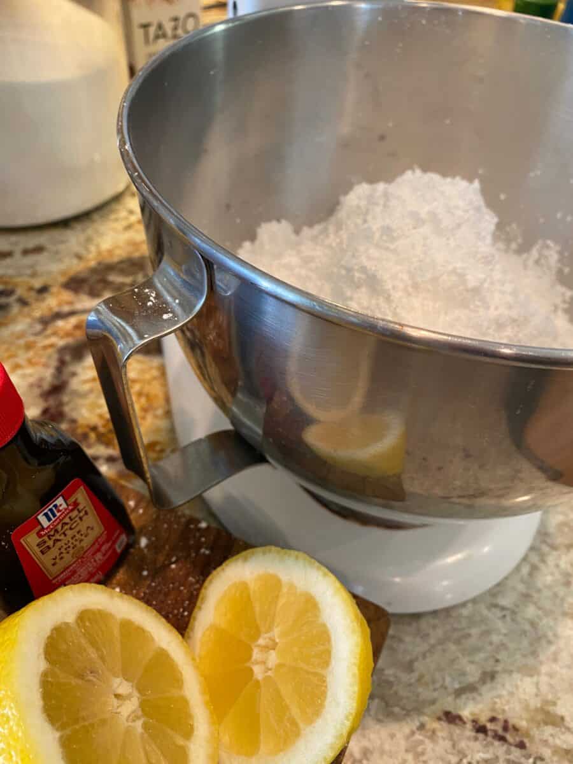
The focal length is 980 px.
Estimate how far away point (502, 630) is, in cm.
43.7
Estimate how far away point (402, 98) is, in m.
0.535
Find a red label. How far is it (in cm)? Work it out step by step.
Pixel: (69, 540)
Opposite edges: (26, 573), (107, 511)
Apparent size = √((107 − 26)² + (573 − 511)²) = 102 px
Physical size ≈ 4.1 cm
Distance from the camera = focal length × physical size ÷ apparent size = 980 × 4.1 ÷ 102 = 39.4 cm
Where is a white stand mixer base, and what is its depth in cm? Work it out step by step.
Pixel: (345, 541)
Opposite edges: (177, 434), (489, 587)
Apparent size = √((489 − 177)² + (587 − 434)²) = 347 px
Physical size ≈ 15.7 cm
Distance from the camera = focal length × physical size ÷ apparent size = 980 × 15.7 ÷ 347 = 44.3 cm
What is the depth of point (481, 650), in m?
0.429
